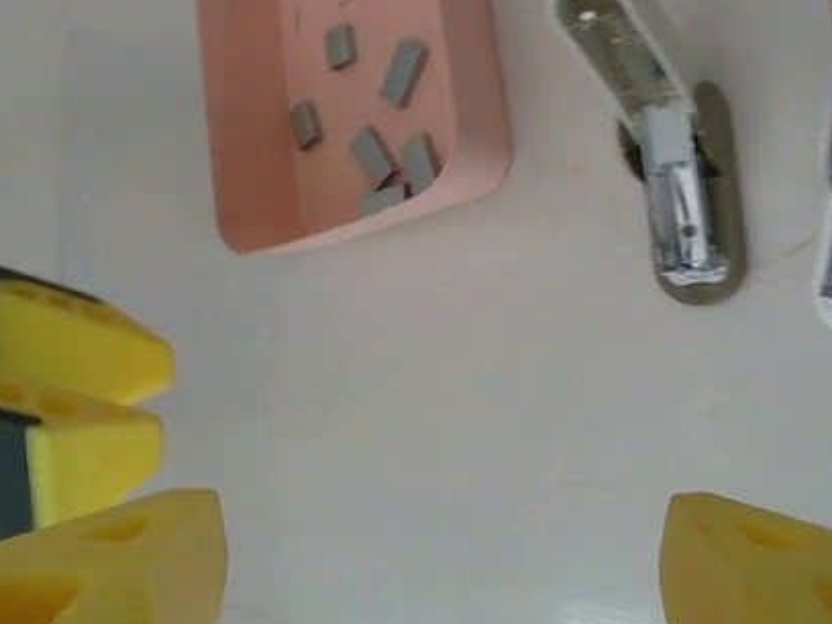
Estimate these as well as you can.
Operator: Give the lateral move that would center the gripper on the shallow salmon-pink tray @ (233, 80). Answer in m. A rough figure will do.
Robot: 0.09 left
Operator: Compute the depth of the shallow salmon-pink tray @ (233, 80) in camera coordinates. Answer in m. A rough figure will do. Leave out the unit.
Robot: 0.36
